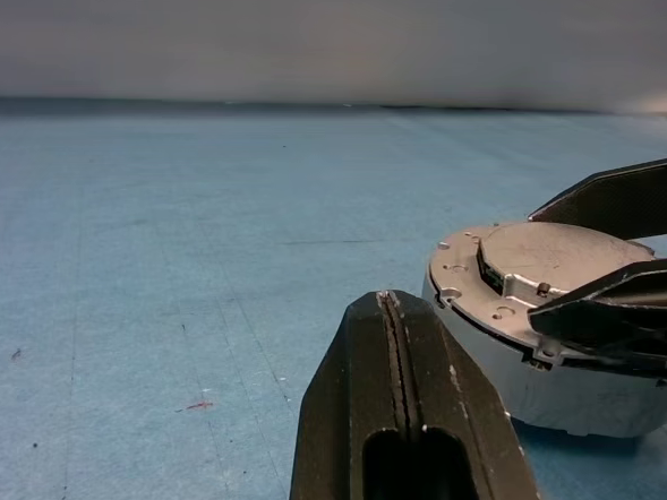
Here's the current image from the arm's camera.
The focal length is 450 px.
The spot at (113, 198) lies at a distance from the grey motor housing at (570, 395) of about 0.282 m.
The spot at (113, 198) sits 0.295 m from the camera.
As the crow flies, the spot at (249, 294) to the spot at (92, 187) is 0.171 m.
Seen from the camera, the spot at (92, 187) lies further off than the spot at (408, 265) by about 0.060 m.
Between the grey motor housing at (570, 395) and the spot at (256, 388), the object deeper in the scene is the spot at (256, 388).
In camera coordinates, the spot at (249, 294) has a depth of 0.212 m.
The spot at (315, 233) lies at roughly 0.275 m from the camera.
The spot at (422, 404) sits 0.063 m from the camera.
